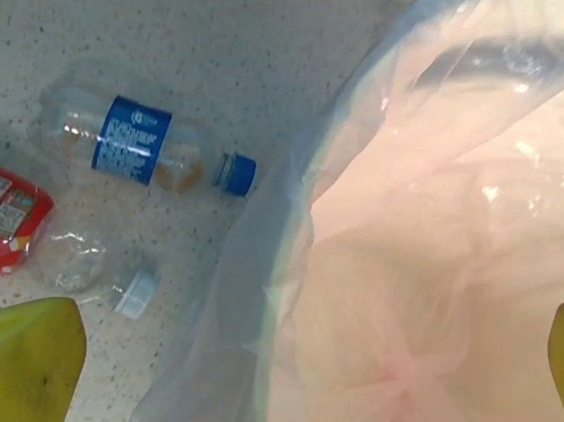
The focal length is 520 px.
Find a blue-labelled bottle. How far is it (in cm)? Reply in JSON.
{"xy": [124, 138], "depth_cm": 35.3}
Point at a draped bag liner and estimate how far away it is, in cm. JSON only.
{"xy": [433, 264], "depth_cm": 39.2}
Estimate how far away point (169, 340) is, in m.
0.36
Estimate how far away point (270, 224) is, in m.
0.11
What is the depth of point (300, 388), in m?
0.37
